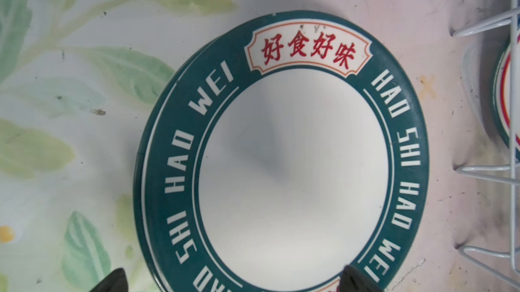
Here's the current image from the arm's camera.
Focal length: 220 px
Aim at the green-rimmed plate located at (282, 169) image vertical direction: up
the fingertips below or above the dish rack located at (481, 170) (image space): below
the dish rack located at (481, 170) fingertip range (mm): 273
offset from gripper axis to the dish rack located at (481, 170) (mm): right: 246 and down: 21
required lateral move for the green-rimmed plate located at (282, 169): right
